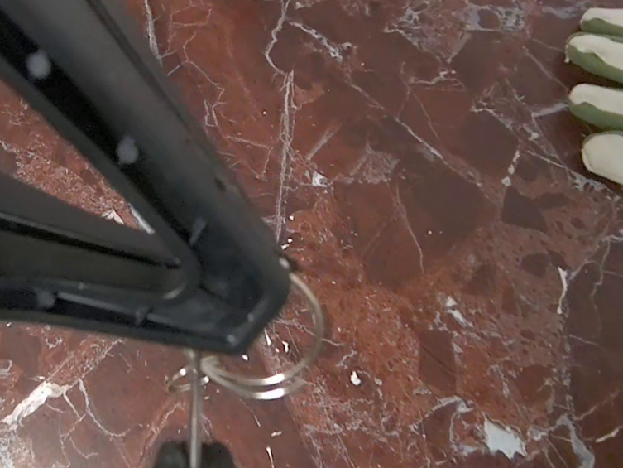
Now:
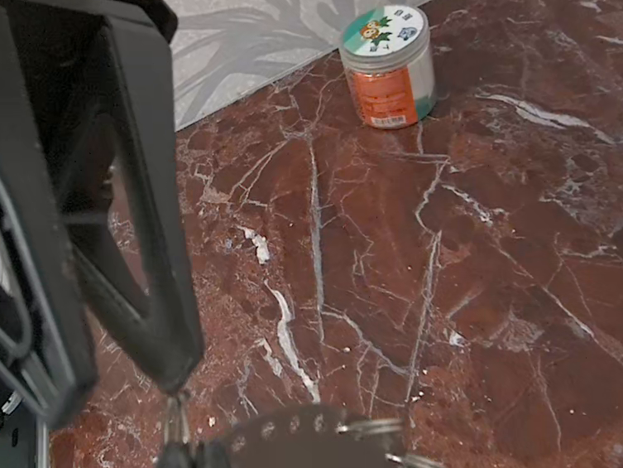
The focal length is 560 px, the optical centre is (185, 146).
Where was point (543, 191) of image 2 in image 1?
[387, 22]
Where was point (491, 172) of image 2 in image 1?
[336, 6]
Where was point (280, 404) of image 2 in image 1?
hidden
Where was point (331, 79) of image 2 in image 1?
out of view
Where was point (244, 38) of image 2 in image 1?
out of view
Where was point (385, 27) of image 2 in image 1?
out of view
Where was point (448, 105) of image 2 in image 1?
out of view
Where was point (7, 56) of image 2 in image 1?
moved
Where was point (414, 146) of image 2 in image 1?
out of view
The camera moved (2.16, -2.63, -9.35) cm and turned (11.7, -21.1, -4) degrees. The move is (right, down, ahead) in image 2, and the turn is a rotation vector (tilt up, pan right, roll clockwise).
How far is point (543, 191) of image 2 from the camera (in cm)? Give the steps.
Match in image 1: (387, 22)
Lens distortion: small, but non-square pixels can throw off triangulation
Estimated depth ~ 46.2 cm
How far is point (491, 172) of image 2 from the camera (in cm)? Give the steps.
Match in image 1: (336, 6)
Lens distortion: small, but non-square pixels can throw off triangulation
Estimated depth ~ 49.3 cm
